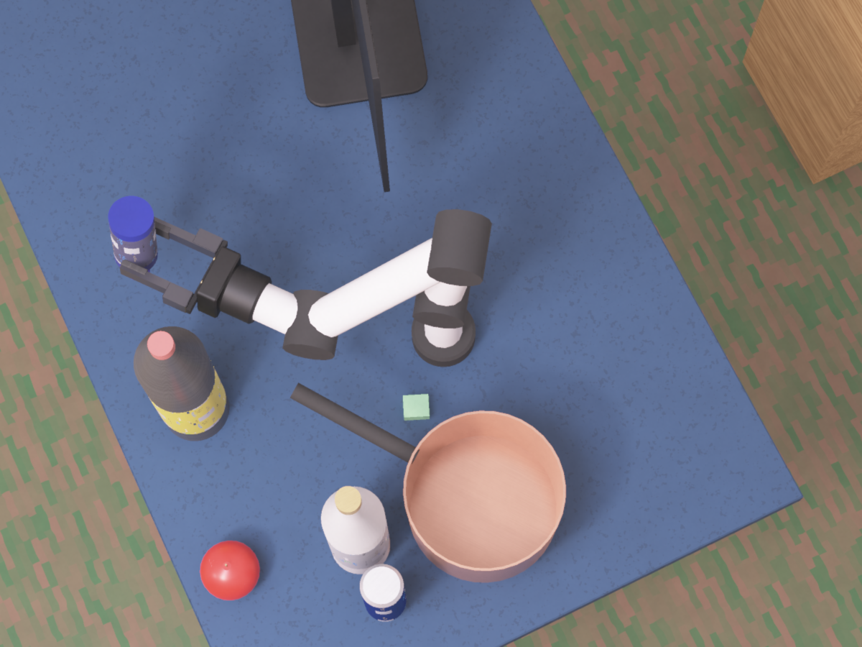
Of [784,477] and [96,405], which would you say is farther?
[96,405]

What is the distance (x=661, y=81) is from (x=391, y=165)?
1184 mm

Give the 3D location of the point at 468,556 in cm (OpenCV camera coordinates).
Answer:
(4.8, 29.7, 240.0)

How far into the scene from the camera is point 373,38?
8.525 ft

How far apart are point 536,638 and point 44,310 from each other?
108.7 cm

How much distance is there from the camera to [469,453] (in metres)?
2.437

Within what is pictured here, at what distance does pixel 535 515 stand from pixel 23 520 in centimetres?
129.9

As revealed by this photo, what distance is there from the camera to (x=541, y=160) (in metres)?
2.555

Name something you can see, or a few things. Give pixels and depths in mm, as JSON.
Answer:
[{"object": "bottle", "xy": [133, 231], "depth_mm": 2225}]

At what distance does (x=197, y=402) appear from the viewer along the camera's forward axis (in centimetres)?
228.7

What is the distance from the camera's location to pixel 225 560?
233.7 cm

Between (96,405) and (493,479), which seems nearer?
(493,479)

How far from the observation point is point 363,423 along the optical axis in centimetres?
232.4

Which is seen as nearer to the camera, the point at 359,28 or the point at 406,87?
the point at 359,28

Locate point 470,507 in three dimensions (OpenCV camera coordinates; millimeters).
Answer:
(50, 236, 2417)

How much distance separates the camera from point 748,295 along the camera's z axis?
11.414ft

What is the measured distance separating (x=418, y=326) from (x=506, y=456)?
8.06 inches

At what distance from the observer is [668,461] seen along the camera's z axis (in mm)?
2435
